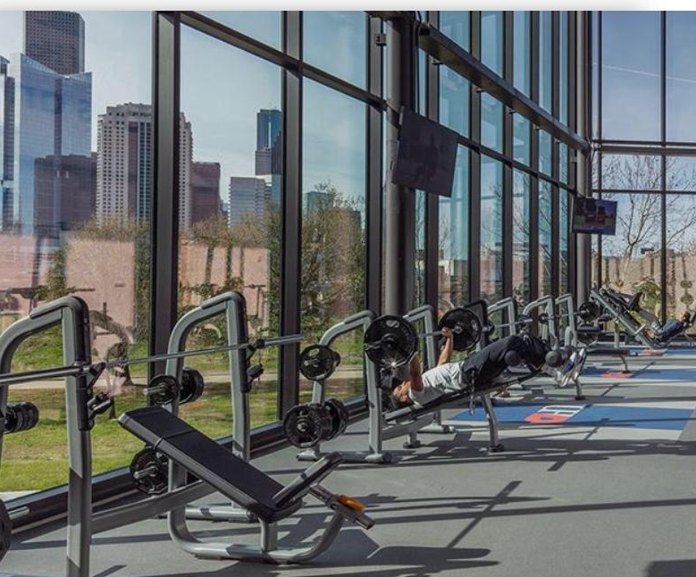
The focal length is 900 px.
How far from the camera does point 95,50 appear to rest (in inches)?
140

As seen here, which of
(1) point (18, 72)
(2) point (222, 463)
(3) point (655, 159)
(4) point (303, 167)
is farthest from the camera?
(3) point (655, 159)

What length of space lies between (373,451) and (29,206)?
6.66ft

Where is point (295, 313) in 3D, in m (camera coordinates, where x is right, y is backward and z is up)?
(-0.29, -5.04, -0.14)

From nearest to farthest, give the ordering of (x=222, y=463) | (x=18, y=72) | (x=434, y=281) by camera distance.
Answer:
(x=222, y=463) < (x=18, y=72) < (x=434, y=281)

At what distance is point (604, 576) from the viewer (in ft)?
8.69

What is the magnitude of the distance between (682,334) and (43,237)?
31.8 ft

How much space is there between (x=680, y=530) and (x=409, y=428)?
1.67 meters

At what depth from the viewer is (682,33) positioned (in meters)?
13.3

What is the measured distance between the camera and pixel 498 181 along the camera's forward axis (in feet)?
30.0

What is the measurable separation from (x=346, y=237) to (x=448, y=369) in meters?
1.59

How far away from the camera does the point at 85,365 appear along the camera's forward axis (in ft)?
7.71

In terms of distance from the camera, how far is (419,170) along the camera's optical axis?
5322 millimetres

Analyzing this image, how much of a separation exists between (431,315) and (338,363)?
1087mm

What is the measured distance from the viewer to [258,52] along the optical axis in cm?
471

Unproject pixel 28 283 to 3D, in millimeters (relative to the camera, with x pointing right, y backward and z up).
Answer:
(-1170, -3294, 18)

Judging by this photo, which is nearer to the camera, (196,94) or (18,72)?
(18,72)

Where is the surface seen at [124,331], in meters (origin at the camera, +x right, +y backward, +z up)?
(-0.93, -3.76, -0.18)

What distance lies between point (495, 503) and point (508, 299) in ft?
10.9

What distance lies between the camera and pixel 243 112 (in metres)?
4.59

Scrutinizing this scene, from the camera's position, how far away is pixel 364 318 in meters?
4.35

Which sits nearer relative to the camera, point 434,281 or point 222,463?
point 222,463
